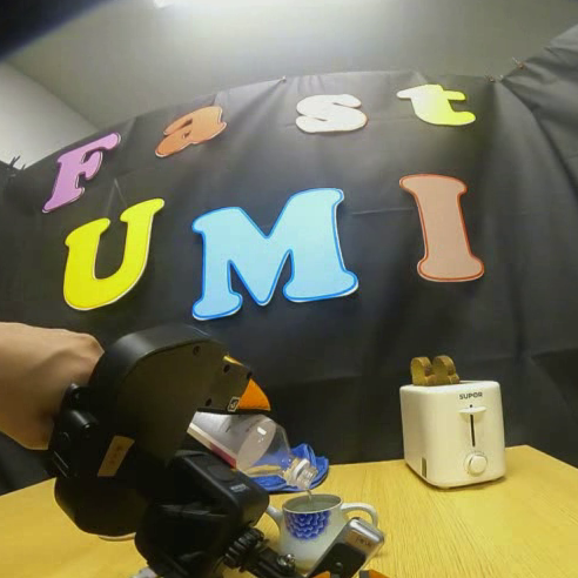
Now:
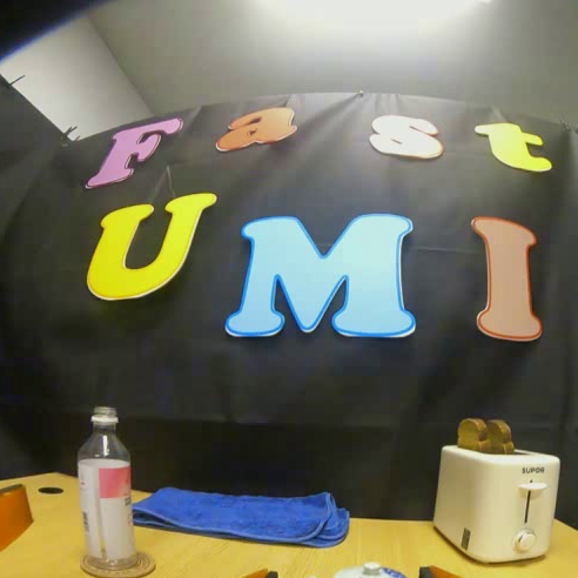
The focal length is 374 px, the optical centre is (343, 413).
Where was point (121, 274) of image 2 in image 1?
[93, 285]
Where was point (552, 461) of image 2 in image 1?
[491, 385]
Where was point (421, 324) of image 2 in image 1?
[364, 281]
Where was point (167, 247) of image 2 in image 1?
[128, 253]
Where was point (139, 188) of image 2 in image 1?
[93, 204]
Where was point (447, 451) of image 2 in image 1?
[403, 391]
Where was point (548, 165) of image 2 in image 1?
[471, 117]
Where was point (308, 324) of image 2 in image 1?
[263, 298]
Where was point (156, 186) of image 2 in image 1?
[108, 199]
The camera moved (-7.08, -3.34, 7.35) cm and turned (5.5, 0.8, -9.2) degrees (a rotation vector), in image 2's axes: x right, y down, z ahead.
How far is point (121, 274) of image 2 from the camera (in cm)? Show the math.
Match in image 1: (93, 285)
Lens distortion: too large to triangulate
Depth ≈ 67.4 cm
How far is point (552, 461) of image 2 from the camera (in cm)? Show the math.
Match in image 1: (491, 385)
Lens distortion: too large to triangulate
Depth ≈ 43.0 cm
